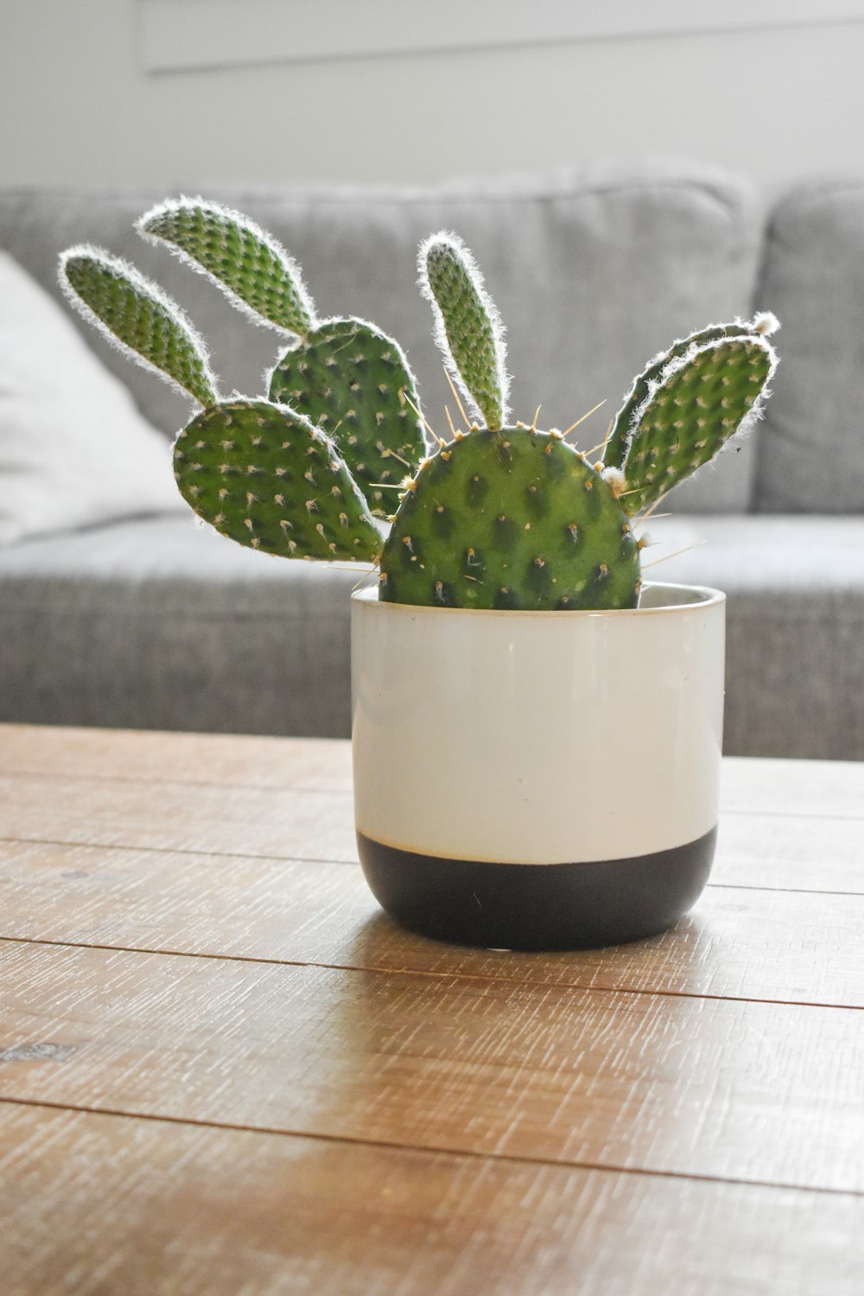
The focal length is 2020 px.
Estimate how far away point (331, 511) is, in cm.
69.3
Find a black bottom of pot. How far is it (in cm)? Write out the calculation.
Position in the image: (536, 896)
Endpoints: (376, 896), (700, 893)
Apparent size = sqrt((700 - 376)**2 + (896 - 893)**2) = 324 px
Physical size ~ 11.2 cm
Distance from the camera = focal length * physical size / apparent size = 2020 * 11.2 / 324 = 69.8 cm
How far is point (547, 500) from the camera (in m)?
0.673
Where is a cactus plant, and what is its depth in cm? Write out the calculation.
Position in the image: (378, 442)
Endpoints: (66, 292), (662, 494)
Apparent size = sqrt((662 - 66)**2 + (494 - 292)**2) = 629 px
Physical size ~ 21.6 cm
Distance from the camera = focal length * physical size / apparent size = 2020 * 21.6 / 629 = 69.4 cm
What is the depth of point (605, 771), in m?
0.691
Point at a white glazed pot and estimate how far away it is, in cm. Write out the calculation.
Position in the image: (537, 766)
Endpoints: (357, 795), (719, 738)
Apparent size = sqrt((719 - 357)**2 + (795 - 738)**2) = 366 px
Physical size ~ 12.6 cm
Distance from the camera = focal length * physical size / apparent size = 2020 * 12.6 / 366 = 69.5 cm
